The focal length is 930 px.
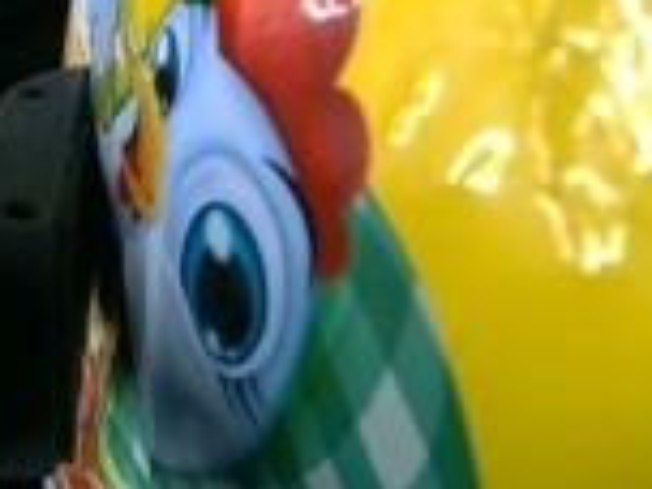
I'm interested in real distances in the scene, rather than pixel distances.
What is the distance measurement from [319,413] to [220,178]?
2.0 centimetres

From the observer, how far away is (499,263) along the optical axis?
0.06 metres

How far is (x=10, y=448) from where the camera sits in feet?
0.30

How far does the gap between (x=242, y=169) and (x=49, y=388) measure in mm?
35

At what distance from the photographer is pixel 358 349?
6.6 cm

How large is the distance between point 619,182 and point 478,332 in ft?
0.04

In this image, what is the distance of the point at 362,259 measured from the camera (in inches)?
2.54

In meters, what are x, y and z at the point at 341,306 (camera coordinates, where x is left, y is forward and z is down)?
(-0.001, 0.067, 0.004)

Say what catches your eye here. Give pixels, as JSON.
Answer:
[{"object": "pouch", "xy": [551, 169]}]

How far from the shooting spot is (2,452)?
0.09 metres

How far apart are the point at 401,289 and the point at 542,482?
0.046ft

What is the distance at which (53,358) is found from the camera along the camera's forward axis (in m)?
0.09

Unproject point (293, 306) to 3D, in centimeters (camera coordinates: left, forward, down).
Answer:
(0.3, 7.0, 0.4)

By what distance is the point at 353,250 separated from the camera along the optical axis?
65mm

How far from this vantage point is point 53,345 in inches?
3.53
